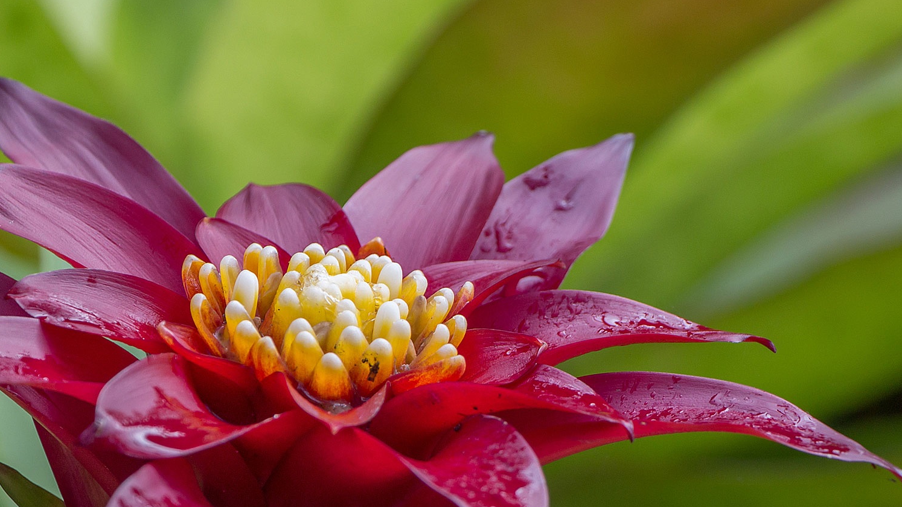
The estimated depth of the center rosette at (x=327, y=317) from the camera is 19.0 centimeters.
The depth of the curled petal at (x=698, y=415) is 18.3 centimeters.
Along its longest axis, the center rosette at (x=327, y=317) measures 4.2 centimeters.
Measured point to point, the curled petal at (x=698, y=415) and the center rosette at (x=327, y=317) are 5.5 centimeters apart.
